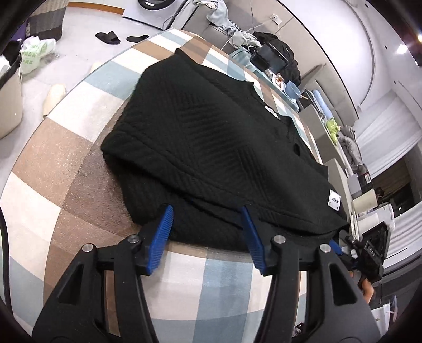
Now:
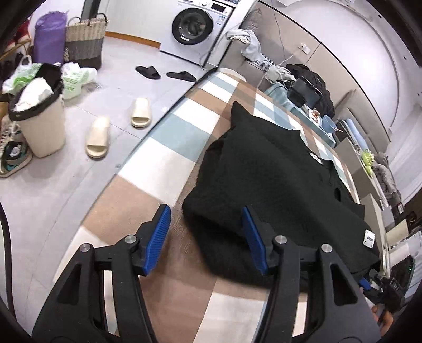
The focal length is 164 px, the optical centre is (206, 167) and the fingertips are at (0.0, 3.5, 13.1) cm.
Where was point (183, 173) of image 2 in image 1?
[110, 110]
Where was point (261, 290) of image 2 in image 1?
[202, 247]
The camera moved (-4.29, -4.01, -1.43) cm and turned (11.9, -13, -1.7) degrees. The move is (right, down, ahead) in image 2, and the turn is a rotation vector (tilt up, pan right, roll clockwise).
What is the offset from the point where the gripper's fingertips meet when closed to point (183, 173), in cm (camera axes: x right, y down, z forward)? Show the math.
In image 1: (110, 110)
Lens distortion: too large to triangulate
Estimated depth: about 20.8 cm
Right of the camera = (x - centre x) * depth / focal length = (183 - 206) * 20.8 / 164 = -2.9 cm
Down from the camera = (y - centre y) * depth / focal length = (173 - 167) * 20.8 / 164 = 0.8 cm
Offset = (right, down, depth) - fingertips = (-2.9, 0.8, 20.8) - (0.0, 3.5, 13.1) = (-2.9, -2.7, 7.7) cm
Between the fingers? no
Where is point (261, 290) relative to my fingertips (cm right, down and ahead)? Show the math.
In image 1: (202, 247)
Lens distortion: too large to triangulate
Estimated depth: about 14.6 cm
Right of the camera: about 6.5 cm
Down from the camera: about 14.7 cm
Offset = (right, down, depth) - fingertips = (6.5, 14.7, 14.6) - (0.0, 3.5, 13.1) = (6.5, 11.2, 1.5) cm
Between the fingers? no
